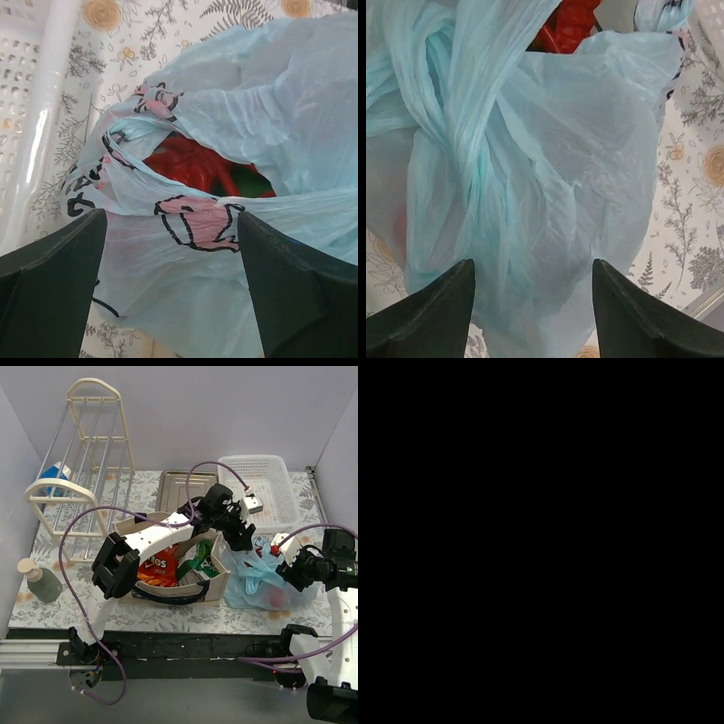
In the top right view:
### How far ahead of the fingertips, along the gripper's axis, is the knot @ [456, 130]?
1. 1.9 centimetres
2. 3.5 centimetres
2

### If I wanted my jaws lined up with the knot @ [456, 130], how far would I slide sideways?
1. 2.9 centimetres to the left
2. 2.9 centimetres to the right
1

